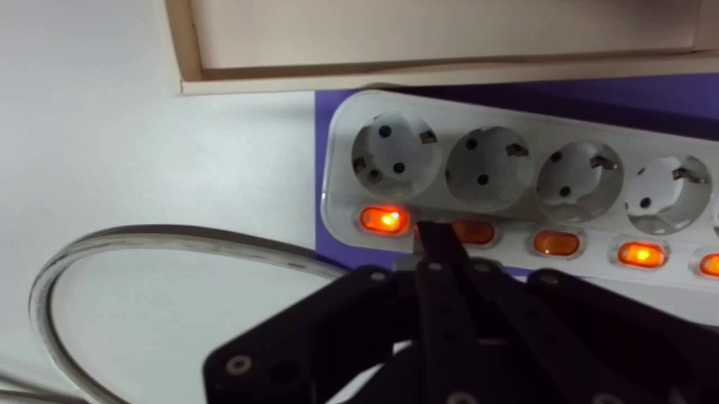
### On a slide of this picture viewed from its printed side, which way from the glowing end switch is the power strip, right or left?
Right.

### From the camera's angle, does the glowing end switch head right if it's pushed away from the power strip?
No.

